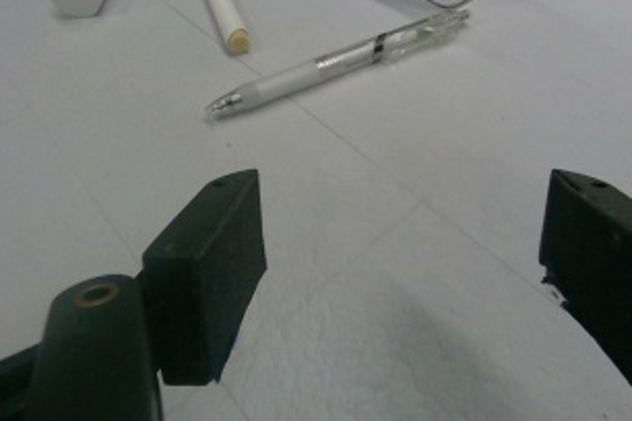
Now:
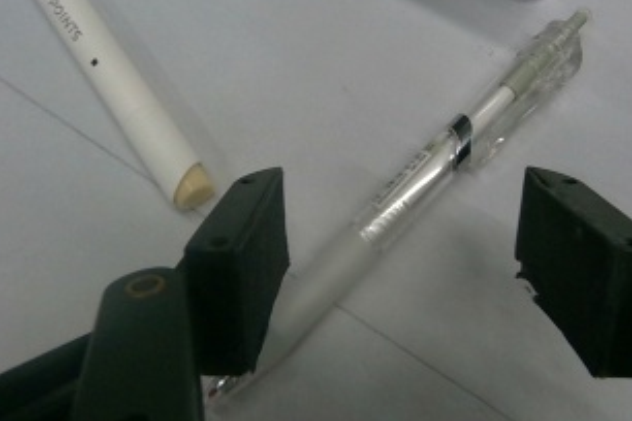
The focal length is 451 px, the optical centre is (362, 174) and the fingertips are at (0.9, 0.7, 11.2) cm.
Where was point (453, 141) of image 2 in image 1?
[374, 40]
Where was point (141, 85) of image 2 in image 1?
[231, 2]
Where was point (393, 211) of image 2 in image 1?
[334, 61]
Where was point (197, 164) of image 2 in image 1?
[243, 29]
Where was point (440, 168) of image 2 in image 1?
[364, 50]
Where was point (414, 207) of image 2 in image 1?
[346, 65]
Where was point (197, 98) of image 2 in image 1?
[255, 19]
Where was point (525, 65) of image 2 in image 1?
[427, 22]
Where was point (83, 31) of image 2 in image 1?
out of view
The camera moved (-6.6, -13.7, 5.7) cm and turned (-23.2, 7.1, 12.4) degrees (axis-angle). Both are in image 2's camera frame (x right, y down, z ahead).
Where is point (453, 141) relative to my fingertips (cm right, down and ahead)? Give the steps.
Same point in image 1: (374, 40)
Lens distortion: small
Without the rotation = (374, 40) rotated by (23.2, -7.1, -12.4) degrees = (254, -195)
Shift in y = -195 - 141 = -336 px
Pixels from centre = -195 - 174 = -369 px
Depth = (focal length * move down - pixels from centre * move ahead) / shift = (451 * (-13.7) - (-369) * 5.7) / (-336) = (-6178.7 - (-2103.3)) / (-336) = -4075.4 / (-336) = 12.1 cm
Right of the camera = (x - centre x) * depth / focal length = (453 - 362) * 12.1 / 451 = 2.4 cm
Down from the camera = (y - centre y) * depth / focal length = (141 - 174) * 12.1 / 451 = -0.9 cm
Offset = (right, down, depth) - fingertips = (2.4, -0.9, 12.1) - (0.9, 0.7, 11.2) = (1.5, -1.6, 0.9) cm
Between the fingers? maybe
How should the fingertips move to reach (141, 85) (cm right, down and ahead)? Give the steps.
Same point in image 1: (231, 2)
Lens distortion: small
Without the rotation = (231, 2) rotated by (23.2, -7.1, -12.4) degrees = (47, -225)
Shift in y = -225 - 85 = -310 px
Pixels from centre = -225 - 174 = -399 px
Depth = (focal length * move down - pixels from centre * move ahead) / shift = (451 * (-13.7) - (-399) * 5.7) / (-310) = (-6178.7 - (-2274.3)) / (-310) = -3904.4 / (-310) = 12.6 cm
Right of the camera = (x - centre x) * depth / focal length = (141 - 362) * 12.6 / 451 = -6.2 cm
Down from the camera = (y - centre y) * depth / focal length = (85 - 174) * 12.6 / 451 = -2.5 cm
Offset = (right, down, depth) - fingertips = (-6.2, -2.5, 12.6) - (0.9, 0.7, 11.2) = (-7.1, -3.2, 1.4) cm
Between the fingers? no
